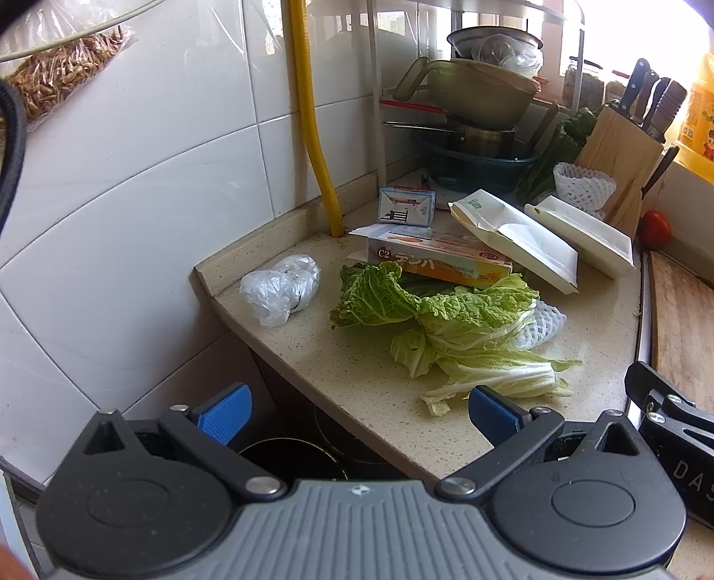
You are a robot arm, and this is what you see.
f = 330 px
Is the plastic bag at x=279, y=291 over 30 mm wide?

Yes

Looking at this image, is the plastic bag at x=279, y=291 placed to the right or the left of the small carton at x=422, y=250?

Left

